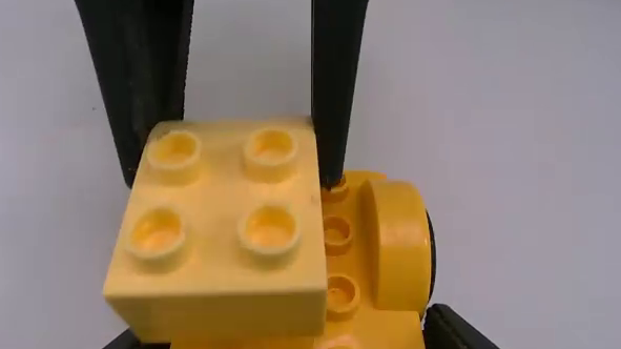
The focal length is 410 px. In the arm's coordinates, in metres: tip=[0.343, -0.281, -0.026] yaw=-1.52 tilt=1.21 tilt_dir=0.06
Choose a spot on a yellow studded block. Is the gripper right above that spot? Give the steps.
Yellow studded block: pixel (219, 257)
Where the gripper would land: (296, 331)
Offset right in the image ≈ -0.011 m
Offset up in the image ≈ -0.003 m
Image right, in the arm's axes = (cos(yaw), sin(yaw)) = (cos(-1.52), sin(-1.52)) = (0.051, -0.999)
Image up, in the arm's axes = (-sin(yaw), cos(yaw)) = (0.999, 0.051)
Move = offset right × image right + offset up × image up = -0.011 × (0.051, -0.999) + (-0.003) × (0.999, 0.051) = (-0.004, 0.011) m
Goal = tip + move = (0.343, -0.281) + (-0.004, 0.011) = (0.339, -0.270) m
Distance to move = √((-0.004)² + 0.011²) = 0.012 m
Lined up (within 0.02 m)? 0.012 < 0.02, so yes
